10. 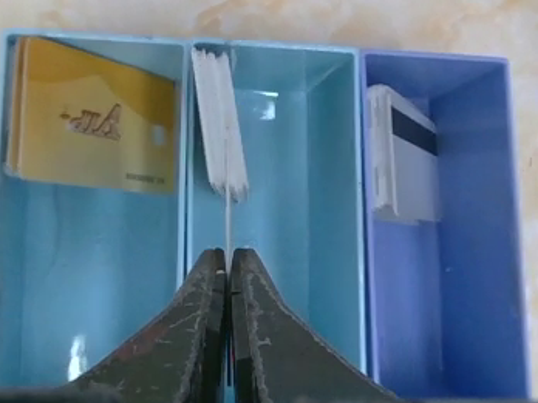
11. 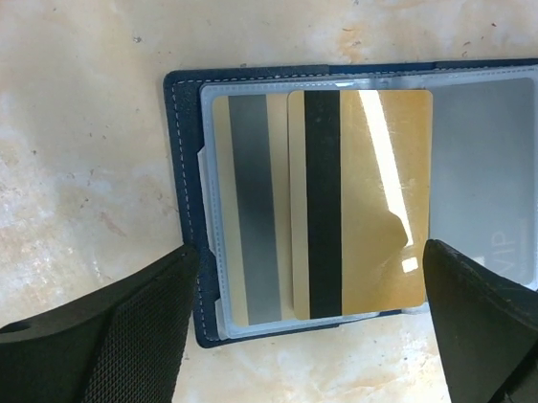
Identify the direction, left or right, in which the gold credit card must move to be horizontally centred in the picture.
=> left
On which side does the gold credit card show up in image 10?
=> left
